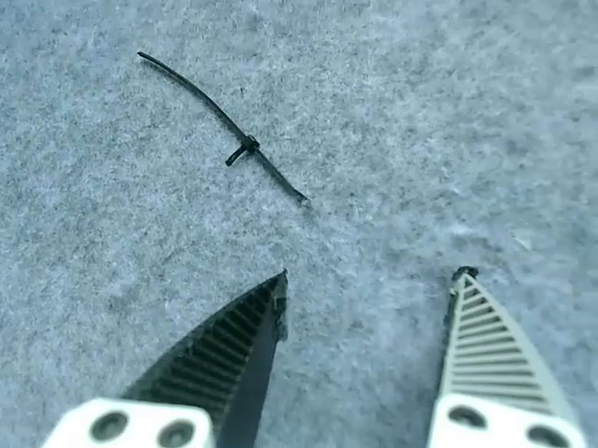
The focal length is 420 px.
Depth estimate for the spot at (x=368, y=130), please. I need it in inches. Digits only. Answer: 5.6
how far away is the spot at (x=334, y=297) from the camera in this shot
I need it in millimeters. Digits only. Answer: 134
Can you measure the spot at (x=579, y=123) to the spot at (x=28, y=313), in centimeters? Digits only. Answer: 21.5
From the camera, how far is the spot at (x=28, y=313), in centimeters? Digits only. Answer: 18.2
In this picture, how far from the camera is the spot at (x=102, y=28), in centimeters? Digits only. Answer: 20.1
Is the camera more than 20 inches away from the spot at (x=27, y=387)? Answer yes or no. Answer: No.
